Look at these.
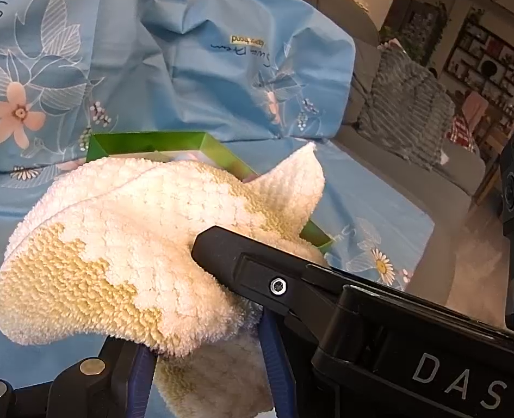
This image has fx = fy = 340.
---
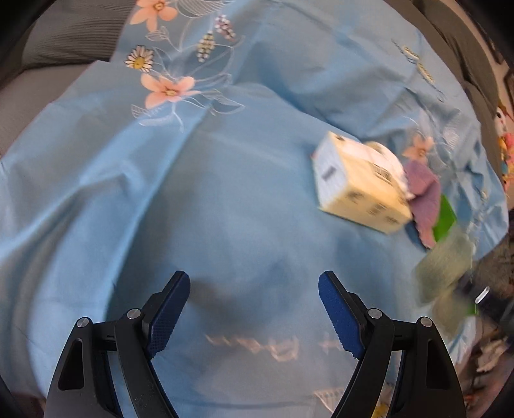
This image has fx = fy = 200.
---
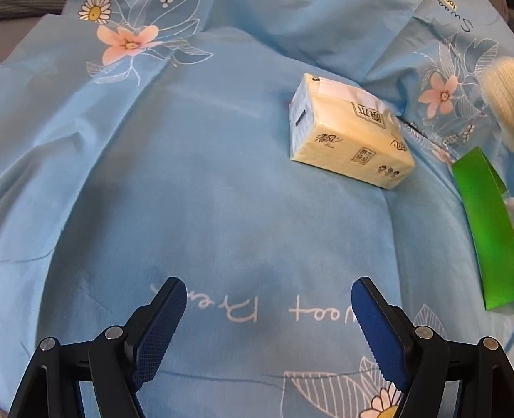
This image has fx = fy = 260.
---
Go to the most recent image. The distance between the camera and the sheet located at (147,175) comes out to 17.7 cm.
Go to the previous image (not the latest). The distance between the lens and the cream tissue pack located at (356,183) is 16.9 cm.
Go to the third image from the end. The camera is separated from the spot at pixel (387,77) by 134.0 cm.
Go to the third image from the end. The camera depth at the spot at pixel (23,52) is 32.4 cm.
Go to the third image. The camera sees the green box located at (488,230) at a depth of 27.3 cm.
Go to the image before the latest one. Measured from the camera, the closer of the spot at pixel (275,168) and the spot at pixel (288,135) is the spot at pixel (275,168).
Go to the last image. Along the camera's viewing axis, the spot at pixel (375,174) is 24.1 cm out.
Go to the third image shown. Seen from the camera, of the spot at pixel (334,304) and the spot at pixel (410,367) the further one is the spot at pixel (334,304).
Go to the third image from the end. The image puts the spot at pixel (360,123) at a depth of 130.1 cm.
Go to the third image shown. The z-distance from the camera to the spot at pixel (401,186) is 28.0 cm.
